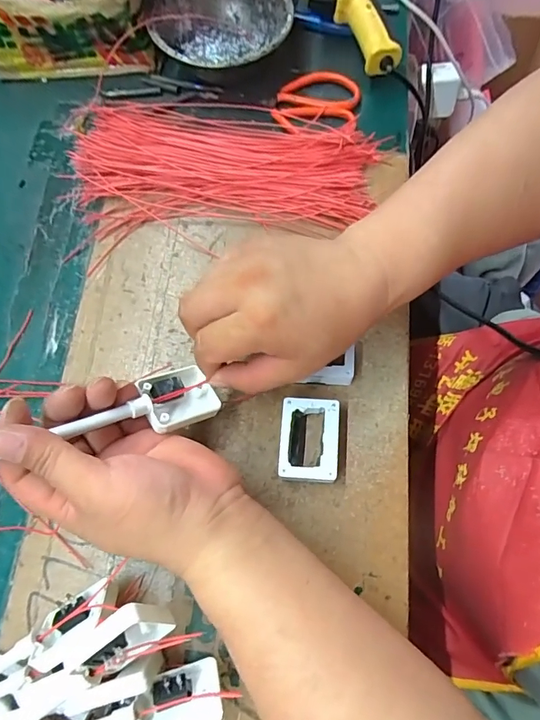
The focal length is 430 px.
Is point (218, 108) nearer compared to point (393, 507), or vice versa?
point (393, 507)

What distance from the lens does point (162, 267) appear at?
0.370 metres

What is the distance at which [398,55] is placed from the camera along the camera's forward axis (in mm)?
424

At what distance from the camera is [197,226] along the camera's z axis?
0.386m

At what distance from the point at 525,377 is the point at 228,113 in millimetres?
350

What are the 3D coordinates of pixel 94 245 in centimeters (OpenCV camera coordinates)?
(-14.6, -8.9, 38.4)

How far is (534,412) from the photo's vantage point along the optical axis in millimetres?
293

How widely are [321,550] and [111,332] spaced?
229 mm

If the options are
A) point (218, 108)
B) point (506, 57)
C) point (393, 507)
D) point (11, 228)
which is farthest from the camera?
point (506, 57)

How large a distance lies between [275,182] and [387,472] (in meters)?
0.260

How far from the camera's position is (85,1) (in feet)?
1.369

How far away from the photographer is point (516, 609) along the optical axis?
0.227 metres

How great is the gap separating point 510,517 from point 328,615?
0.452 ft

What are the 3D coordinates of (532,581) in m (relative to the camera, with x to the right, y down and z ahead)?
(0.150, 0.128, 0.221)

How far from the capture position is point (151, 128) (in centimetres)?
42.1

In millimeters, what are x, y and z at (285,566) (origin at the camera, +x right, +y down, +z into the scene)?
(8, 112, 213)

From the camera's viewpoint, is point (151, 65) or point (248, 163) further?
point (151, 65)

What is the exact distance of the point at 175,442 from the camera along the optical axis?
0.863 ft

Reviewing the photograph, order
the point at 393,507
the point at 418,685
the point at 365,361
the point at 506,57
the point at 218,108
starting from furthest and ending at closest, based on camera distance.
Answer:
1. the point at 506,57
2. the point at 218,108
3. the point at 365,361
4. the point at 393,507
5. the point at 418,685

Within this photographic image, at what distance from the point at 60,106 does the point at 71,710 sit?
494 millimetres

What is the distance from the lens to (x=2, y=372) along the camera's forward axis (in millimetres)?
337

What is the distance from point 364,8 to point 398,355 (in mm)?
322

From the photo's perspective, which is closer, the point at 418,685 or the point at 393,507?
the point at 418,685
